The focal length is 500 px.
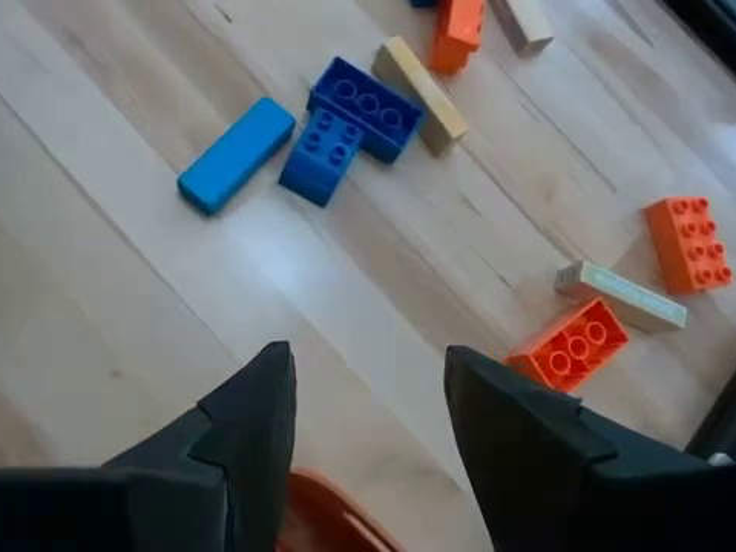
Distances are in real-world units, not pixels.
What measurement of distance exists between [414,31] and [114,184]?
0.738ft

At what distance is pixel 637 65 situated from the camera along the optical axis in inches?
15.71

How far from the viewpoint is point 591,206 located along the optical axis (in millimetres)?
353

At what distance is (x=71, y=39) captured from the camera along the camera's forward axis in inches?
10.93

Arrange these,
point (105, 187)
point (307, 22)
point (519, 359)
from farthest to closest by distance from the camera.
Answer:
point (307, 22)
point (519, 359)
point (105, 187)

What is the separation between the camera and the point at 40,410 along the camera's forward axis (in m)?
0.229

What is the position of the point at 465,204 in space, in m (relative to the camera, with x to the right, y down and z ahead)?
(0.062, -0.046, 0.325)

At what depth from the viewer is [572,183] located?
35.3 cm

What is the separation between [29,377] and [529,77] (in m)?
0.367

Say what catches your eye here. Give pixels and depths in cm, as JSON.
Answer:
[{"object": "orange brick", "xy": [569, 345], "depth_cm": 29.5}, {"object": "blue bar", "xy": [236, 154], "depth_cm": 27.4}, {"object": "tan bar", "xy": [422, 92], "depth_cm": 30.9}]

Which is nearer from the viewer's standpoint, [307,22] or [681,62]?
[307,22]

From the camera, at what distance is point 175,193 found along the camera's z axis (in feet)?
0.899

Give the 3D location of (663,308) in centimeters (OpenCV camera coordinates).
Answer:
(18.0, 2.0, 31.8)

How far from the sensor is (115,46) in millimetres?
285

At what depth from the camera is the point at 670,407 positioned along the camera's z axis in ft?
1.085

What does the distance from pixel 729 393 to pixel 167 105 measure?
0.399 m

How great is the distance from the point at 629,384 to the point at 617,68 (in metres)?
0.237

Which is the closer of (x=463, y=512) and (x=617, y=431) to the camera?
(x=617, y=431)
